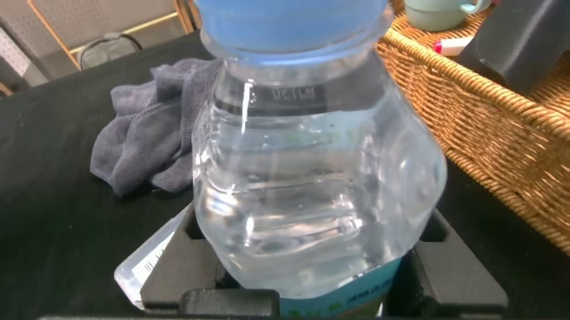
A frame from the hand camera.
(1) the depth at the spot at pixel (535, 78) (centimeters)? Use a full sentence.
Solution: Along the camera's viewing axis, the spot at pixel (535, 78) is 17.9 centimeters out.
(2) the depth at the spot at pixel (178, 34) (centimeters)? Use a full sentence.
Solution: Along the camera's viewing axis, the spot at pixel (178, 34) is 186.0 centimeters out.
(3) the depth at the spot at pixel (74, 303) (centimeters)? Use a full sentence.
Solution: Along the camera's viewing axis, the spot at pixel (74, 303) is 18.3 centimeters out.
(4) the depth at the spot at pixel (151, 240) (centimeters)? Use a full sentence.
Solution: Along the camera's viewing axis, the spot at pixel (151, 240) is 18.7 centimeters out.
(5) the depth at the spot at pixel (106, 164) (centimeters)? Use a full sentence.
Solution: Along the camera's viewing axis, the spot at pixel (106, 164) is 25.3 centimeters out.
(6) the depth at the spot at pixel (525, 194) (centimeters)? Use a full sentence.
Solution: Along the camera's viewing axis, the spot at pixel (525, 194) is 16.2 centimeters out.
